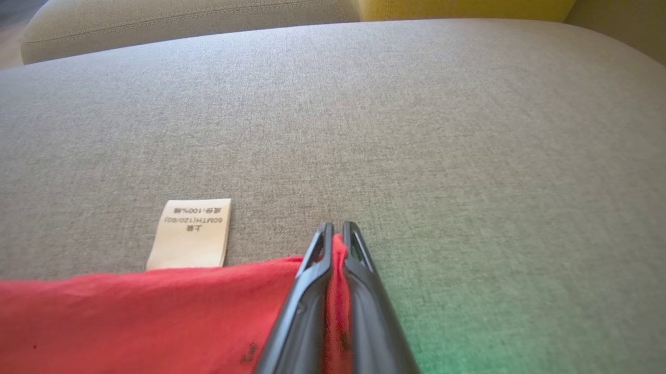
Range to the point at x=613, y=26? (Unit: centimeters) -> 33.4 centimeters.
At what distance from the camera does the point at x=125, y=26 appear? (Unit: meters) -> 0.375 meters.
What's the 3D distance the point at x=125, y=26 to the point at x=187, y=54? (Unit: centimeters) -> 29.3 centimeters.
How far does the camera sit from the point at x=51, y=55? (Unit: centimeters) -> 37.7 centimeters.
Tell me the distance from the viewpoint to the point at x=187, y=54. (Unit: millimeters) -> 214 millimeters.
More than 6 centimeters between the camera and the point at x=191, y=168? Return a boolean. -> True
